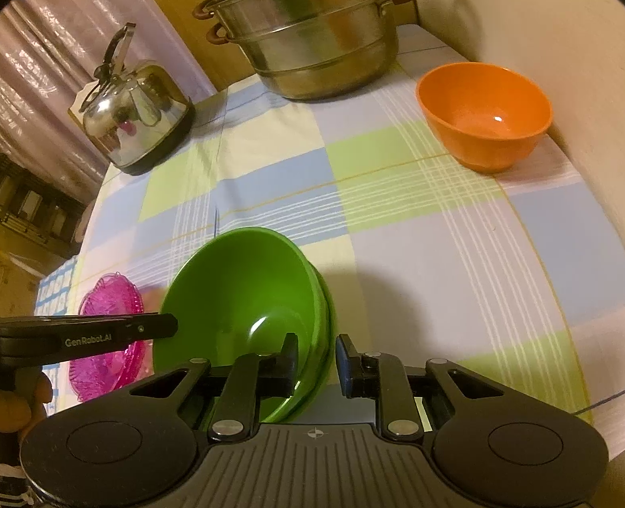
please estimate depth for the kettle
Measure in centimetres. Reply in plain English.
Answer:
The estimated depth of the kettle from the camera is 45.3 centimeters.
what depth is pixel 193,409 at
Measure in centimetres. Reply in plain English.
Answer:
The distance from the camera to pixel 193,409 comes out to 6.8 centimeters.
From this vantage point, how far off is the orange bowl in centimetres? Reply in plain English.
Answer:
The image puts the orange bowl at a depth of 29.4 centimeters.
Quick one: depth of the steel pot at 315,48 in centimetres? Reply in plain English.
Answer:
The estimated depth of the steel pot at 315,48 from the camera is 34.9 centimeters.
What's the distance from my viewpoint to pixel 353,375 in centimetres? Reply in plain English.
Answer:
The depth of pixel 353,375 is 9.0 centimeters.
